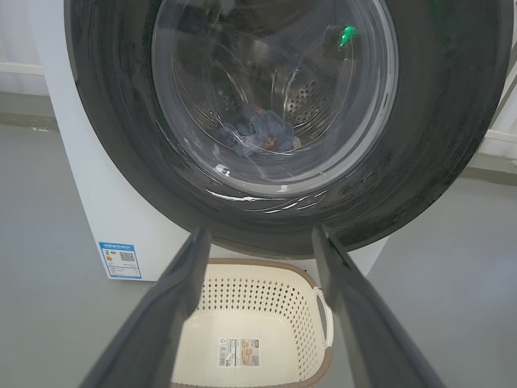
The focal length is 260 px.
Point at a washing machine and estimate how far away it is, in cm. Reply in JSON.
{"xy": [239, 78], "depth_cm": 38.4}
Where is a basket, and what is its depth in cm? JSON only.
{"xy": [254, 344], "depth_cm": 50.3}
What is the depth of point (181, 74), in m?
0.365
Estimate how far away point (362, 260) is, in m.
0.550
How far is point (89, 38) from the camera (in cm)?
28.4
